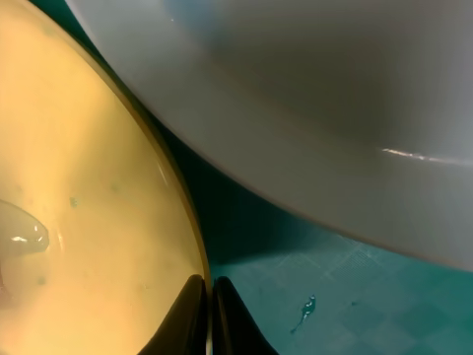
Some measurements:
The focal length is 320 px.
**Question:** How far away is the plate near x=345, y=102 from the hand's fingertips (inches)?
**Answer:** 2.5 inches

